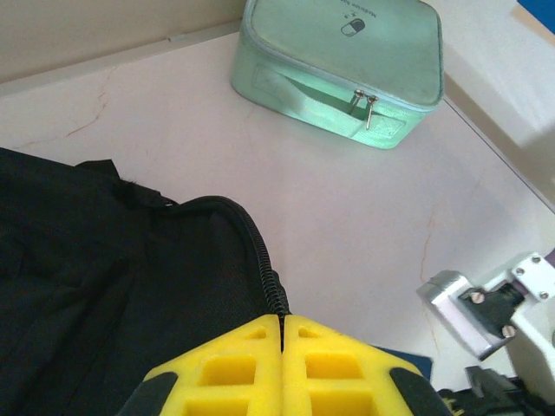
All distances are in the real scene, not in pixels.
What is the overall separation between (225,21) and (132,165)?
0.965 feet

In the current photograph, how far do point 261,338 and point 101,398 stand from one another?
0.229m

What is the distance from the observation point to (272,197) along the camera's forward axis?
388 mm

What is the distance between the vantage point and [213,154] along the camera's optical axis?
0.391m

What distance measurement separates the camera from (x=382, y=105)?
39.0 centimetres

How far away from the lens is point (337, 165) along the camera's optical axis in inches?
17.08

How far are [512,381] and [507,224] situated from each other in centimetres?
34.9

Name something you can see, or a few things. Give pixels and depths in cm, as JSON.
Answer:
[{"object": "black backpack", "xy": [87, 286], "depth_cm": 26.6}]

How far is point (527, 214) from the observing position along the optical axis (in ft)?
1.608

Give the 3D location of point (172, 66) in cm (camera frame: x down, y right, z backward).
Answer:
(-17.7, -13.5, -43.0)

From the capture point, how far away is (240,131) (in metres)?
0.416

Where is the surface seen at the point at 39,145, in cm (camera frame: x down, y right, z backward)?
(-6.2, -24.2, -34.2)

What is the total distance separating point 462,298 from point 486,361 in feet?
0.904

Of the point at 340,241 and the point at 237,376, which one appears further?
the point at 340,241

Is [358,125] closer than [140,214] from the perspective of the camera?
No

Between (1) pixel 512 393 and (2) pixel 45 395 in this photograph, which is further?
(2) pixel 45 395

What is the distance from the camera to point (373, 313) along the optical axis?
36.1 cm

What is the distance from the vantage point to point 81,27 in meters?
0.386
